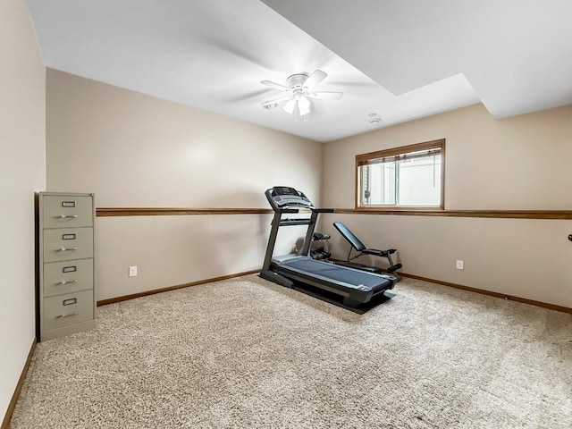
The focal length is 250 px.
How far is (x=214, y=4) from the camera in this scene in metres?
1.62

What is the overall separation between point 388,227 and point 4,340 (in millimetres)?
4165

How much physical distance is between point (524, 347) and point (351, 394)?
1.53 metres

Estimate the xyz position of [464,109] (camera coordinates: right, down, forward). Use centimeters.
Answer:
(234, -138, 326)

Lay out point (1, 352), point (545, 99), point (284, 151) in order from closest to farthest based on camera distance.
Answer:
point (1, 352) → point (545, 99) → point (284, 151)

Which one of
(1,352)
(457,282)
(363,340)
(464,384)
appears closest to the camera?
(1,352)

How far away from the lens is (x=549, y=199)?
271 cm

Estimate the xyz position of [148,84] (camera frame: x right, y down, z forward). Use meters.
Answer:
(-1.51, -1.43, 2.72)

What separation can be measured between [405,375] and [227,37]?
8.92ft

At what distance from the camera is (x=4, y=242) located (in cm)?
123

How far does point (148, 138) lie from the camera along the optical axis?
2.98m

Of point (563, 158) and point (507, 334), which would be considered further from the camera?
point (563, 158)

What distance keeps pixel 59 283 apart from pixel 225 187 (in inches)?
84.7

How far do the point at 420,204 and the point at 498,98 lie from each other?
1693mm

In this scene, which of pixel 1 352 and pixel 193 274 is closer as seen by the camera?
pixel 1 352

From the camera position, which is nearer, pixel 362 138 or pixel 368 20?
pixel 368 20

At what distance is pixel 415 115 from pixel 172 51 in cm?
317

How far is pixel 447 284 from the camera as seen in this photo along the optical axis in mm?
3402

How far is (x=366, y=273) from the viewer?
3.20 metres

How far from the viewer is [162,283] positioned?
309cm

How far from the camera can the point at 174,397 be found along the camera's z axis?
4.51 ft

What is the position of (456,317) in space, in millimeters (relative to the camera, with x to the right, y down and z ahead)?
(1662, 1008, 2424)

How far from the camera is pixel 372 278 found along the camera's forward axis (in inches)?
116
